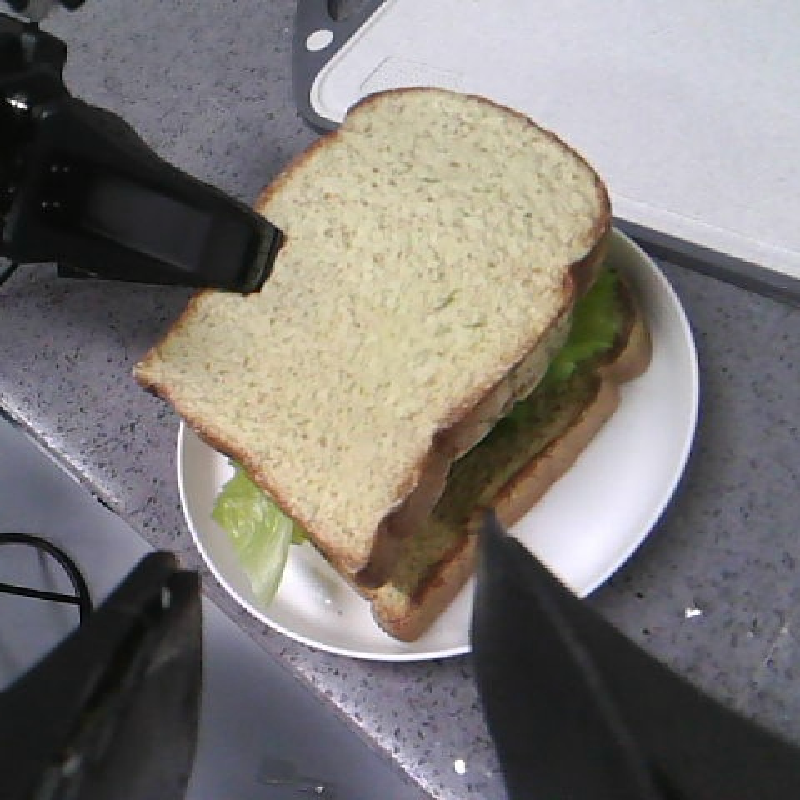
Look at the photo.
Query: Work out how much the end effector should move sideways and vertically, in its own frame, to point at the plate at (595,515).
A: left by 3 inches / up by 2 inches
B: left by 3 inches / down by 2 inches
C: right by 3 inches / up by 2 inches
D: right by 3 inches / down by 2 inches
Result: D
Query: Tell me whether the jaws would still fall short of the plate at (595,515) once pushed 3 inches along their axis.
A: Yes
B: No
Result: A
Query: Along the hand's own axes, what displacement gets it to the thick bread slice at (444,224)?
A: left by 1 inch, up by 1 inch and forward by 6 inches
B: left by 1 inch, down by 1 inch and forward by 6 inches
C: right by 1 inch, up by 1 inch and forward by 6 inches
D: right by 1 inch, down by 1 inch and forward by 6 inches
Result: C
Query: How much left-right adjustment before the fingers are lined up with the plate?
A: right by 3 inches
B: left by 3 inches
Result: A
